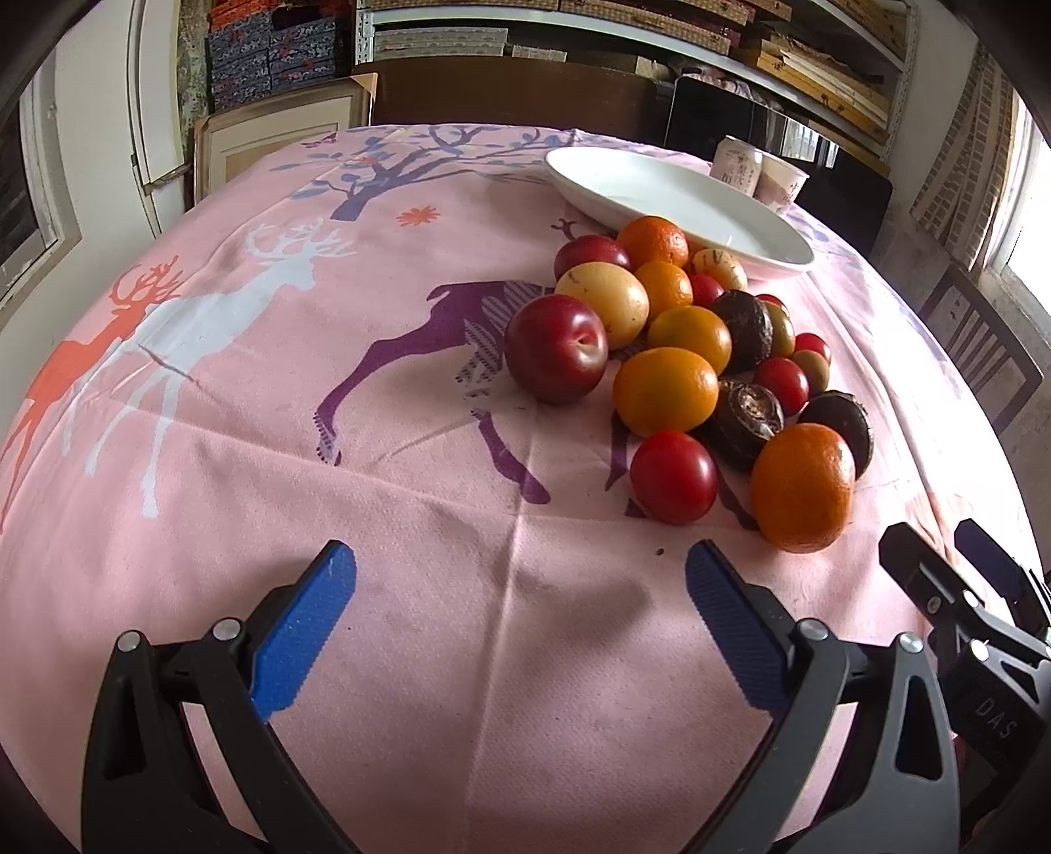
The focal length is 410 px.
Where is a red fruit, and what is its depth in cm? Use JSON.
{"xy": [556, 351], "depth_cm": 14.0}
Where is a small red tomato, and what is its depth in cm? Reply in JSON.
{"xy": [673, 470], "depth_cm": 12.2}
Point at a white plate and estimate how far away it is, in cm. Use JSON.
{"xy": [611, 185], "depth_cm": 33.8}
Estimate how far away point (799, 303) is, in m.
0.27
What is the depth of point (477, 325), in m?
0.19
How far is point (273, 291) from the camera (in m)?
0.20
